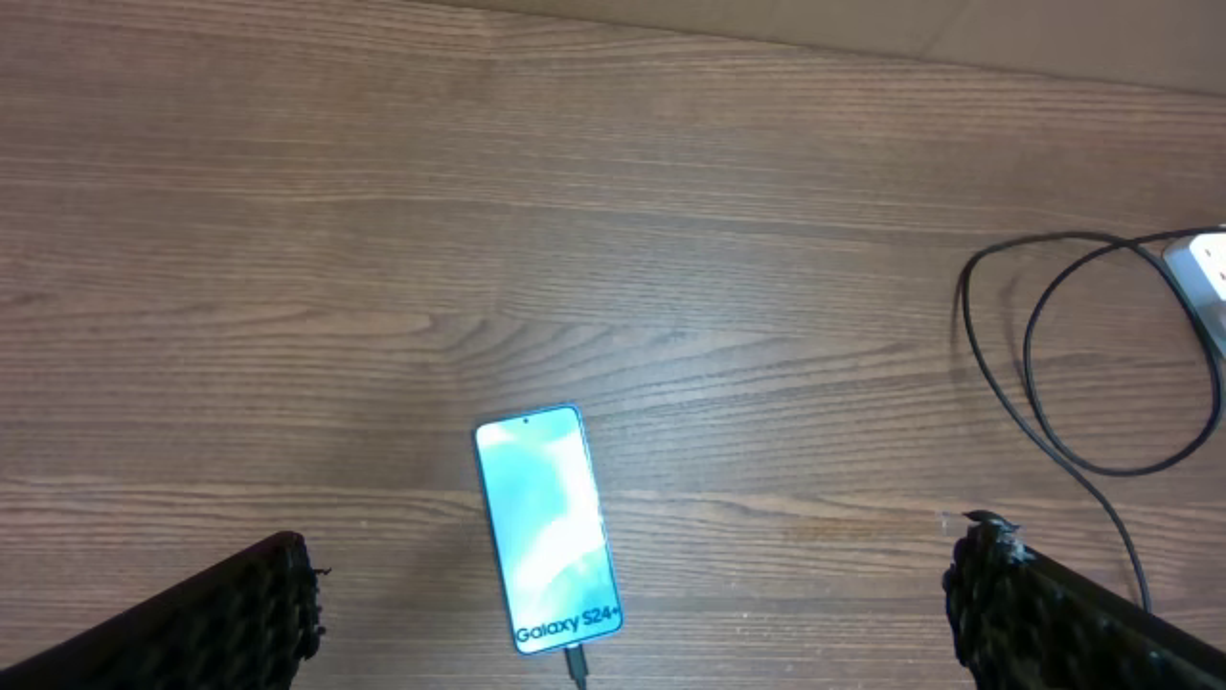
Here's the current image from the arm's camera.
A ruler laid along the phone at (533,460) would read about 156 mm.
Between the phone at (533,460) and the white plug at (1194,255), the more distant from the lens is the white plug.
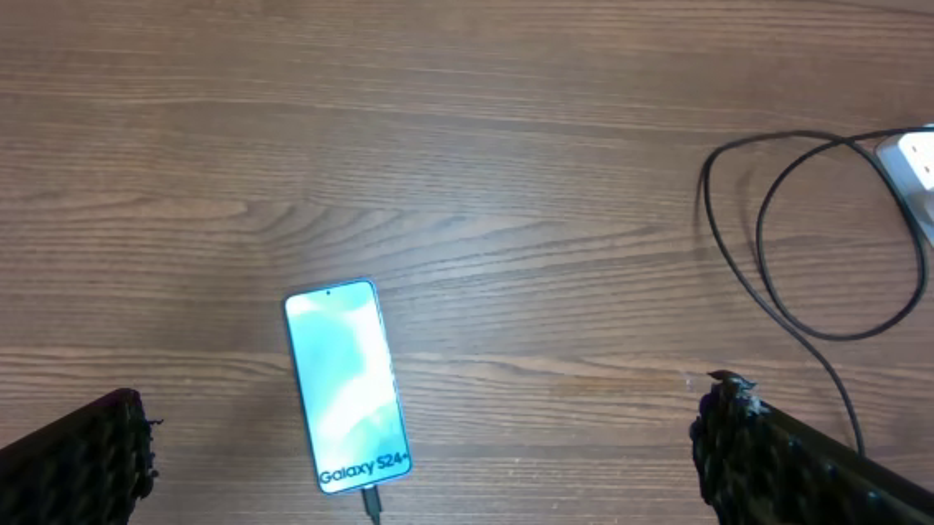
Between the white plug at (906,151) and the phone at (337,340), the more distant from the lens is the white plug.
